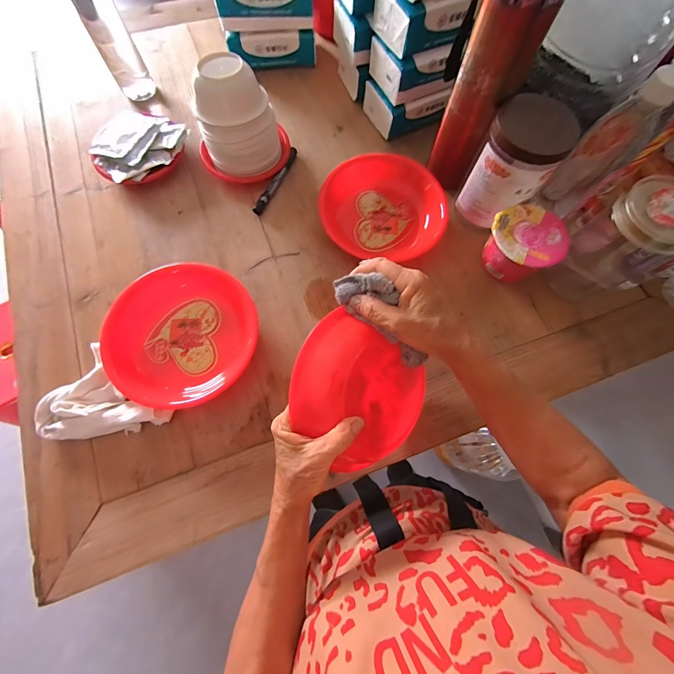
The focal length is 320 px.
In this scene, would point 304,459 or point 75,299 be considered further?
point 75,299

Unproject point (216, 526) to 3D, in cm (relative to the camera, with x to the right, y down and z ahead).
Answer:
(-14.3, 22.5, 37.7)

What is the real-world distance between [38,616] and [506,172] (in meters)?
1.73

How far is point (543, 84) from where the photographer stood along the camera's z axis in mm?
458

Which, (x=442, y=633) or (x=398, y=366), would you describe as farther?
(x=398, y=366)

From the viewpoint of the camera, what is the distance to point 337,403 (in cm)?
30.3

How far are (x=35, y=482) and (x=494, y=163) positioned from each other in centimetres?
69.3

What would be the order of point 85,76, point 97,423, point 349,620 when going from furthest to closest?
point 85,76 > point 97,423 > point 349,620

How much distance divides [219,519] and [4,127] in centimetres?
73.6

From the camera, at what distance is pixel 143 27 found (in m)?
0.64

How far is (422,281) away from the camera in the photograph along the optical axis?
11.46 inches

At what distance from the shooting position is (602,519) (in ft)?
0.78

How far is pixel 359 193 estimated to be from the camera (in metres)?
0.51

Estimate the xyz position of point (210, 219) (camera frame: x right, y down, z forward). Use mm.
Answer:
(-202, -188, 506)

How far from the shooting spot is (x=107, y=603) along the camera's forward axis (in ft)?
3.29

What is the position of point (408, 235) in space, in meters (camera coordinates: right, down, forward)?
(0.109, -0.156, 0.486)

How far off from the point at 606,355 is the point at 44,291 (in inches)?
31.63

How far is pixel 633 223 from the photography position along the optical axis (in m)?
0.34

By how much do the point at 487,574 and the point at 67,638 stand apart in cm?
143.8

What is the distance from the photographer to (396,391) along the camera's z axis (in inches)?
13.68

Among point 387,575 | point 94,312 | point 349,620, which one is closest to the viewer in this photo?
point 349,620

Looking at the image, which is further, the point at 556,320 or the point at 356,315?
the point at 556,320

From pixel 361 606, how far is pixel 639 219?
0.47 meters
